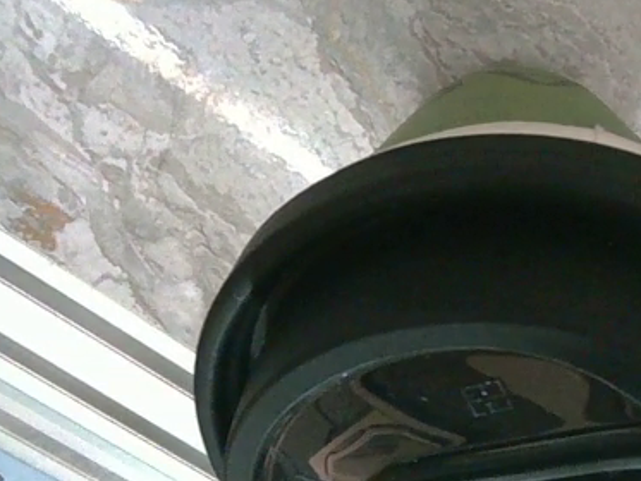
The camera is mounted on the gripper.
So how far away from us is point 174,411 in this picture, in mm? around 255 mm
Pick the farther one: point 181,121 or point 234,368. point 181,121
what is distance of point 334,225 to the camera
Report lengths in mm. around 81 mm
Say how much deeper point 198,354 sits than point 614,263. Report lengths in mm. around 22 mm
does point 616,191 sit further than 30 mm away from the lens yes
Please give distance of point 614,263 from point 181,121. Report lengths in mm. around 155 mm
